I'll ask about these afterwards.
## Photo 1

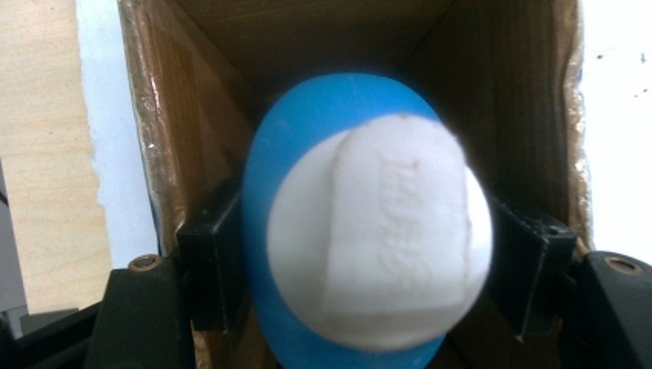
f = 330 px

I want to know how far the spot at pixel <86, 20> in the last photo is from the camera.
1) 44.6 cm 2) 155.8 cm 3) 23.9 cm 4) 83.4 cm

3

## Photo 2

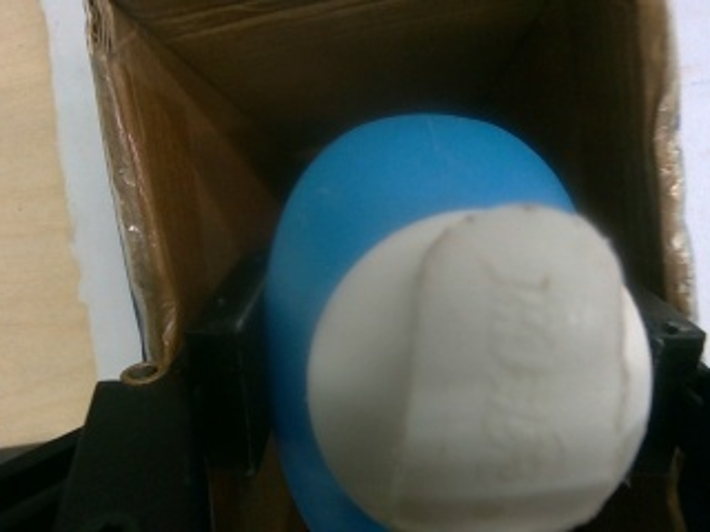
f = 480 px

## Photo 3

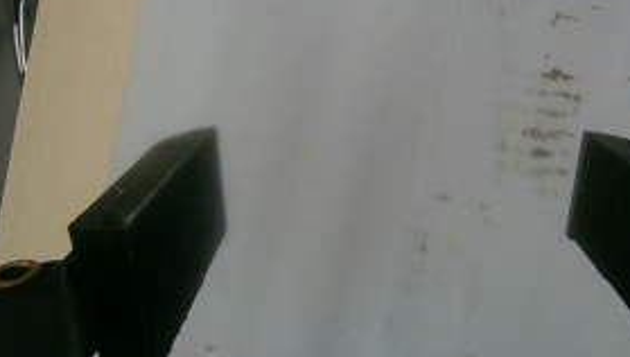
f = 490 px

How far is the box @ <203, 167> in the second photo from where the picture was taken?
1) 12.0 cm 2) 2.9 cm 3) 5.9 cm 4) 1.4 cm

1

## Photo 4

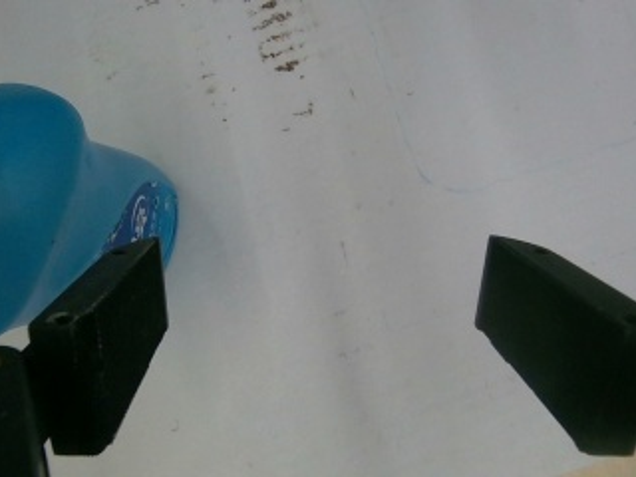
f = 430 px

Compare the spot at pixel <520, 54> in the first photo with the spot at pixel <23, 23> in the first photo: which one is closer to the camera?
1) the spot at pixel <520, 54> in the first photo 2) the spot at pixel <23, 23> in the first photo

1

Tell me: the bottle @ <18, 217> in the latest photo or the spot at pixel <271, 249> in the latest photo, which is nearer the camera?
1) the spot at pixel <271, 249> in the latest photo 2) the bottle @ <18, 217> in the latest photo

2

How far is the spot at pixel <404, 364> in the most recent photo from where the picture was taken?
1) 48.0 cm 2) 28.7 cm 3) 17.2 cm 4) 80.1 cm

2

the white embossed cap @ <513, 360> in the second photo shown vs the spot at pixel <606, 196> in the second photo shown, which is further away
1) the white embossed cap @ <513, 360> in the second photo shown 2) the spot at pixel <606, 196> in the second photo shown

2

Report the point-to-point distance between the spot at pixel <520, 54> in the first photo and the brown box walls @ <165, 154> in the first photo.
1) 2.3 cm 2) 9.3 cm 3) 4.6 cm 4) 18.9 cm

2

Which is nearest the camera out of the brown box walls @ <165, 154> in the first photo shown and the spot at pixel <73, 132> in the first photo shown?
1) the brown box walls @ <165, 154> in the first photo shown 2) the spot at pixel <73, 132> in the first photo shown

1

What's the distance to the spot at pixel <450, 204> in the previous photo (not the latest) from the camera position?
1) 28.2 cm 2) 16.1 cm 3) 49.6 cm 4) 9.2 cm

1

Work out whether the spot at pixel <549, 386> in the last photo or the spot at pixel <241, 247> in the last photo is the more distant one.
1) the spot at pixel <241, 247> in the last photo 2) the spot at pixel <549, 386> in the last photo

1

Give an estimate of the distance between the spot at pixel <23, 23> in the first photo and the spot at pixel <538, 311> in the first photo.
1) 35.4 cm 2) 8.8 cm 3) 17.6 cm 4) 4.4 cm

1

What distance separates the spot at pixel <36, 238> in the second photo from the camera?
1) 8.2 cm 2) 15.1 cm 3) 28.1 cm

3

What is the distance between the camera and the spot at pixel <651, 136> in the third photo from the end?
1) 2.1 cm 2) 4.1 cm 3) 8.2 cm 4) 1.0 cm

3

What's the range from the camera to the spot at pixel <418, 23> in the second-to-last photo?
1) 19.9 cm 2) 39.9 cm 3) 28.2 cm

3

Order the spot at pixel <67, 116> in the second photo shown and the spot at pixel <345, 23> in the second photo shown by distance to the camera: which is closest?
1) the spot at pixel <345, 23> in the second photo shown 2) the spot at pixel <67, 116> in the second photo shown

1

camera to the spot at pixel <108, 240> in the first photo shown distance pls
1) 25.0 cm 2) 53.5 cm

1

